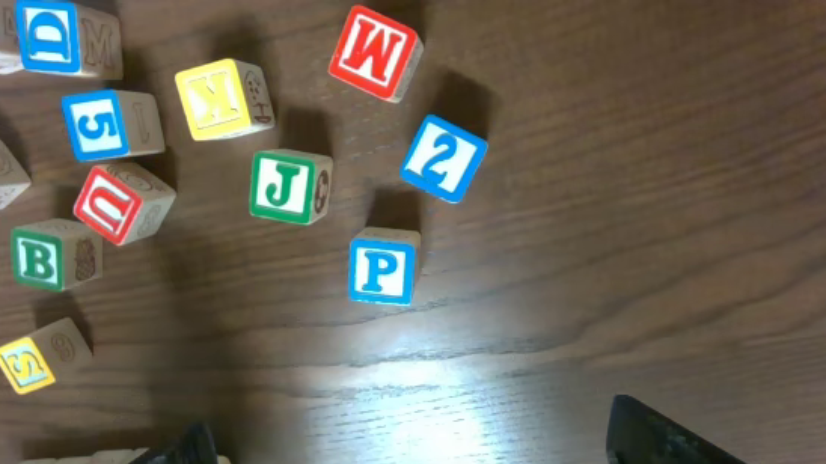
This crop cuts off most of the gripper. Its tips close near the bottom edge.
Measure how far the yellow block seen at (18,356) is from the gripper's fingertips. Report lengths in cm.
My estimate: 27.9 cm.

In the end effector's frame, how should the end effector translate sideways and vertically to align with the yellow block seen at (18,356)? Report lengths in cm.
To center the yellow block seen at (18,356) on the tool axis, the gripper moves 21.4 cm left and 8.8 cm down.

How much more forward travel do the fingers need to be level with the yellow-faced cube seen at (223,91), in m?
0.157 m more.

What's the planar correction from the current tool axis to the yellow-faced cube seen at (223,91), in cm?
The in-plane displacement from the gripper axis to the yellow-faced cube seen at (223,91) amounts to 7.7 cm left and 5.3 cm up.

